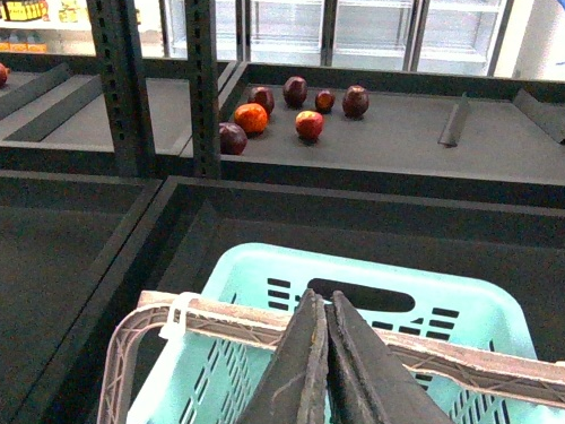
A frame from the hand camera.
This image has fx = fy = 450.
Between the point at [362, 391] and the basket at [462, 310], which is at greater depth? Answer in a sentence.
Of the point at [362, 391] and the basket at [462, 310], the one farther from the camera is the basket at [462, 310].
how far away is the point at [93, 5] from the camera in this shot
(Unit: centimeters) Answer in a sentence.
Measured from the camera, the point at [93, 5] is 69.4 centimeters away.
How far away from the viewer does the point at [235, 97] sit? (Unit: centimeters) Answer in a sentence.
The range from the camera to the point at [235, 97] is 138.7 centimeters.
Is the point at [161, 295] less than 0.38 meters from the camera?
yep
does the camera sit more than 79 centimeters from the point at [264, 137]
yep
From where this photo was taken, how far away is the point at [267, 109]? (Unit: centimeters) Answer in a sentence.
Looking through the camera, the point at [267, 109] is about 131.9 centimeters away.
